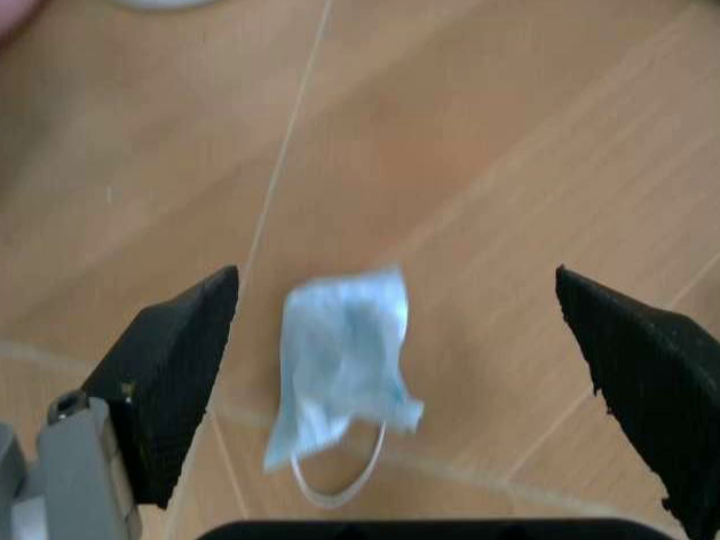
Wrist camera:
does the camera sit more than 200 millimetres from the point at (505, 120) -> Yes
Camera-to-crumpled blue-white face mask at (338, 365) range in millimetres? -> 207 millimetres
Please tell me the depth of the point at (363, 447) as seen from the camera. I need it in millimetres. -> 237 millimetres
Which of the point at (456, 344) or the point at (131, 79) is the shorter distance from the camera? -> The point at (456, 344)
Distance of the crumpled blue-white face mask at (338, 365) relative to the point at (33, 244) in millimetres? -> 300 millimetres
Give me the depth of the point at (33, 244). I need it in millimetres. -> 314 millimetres
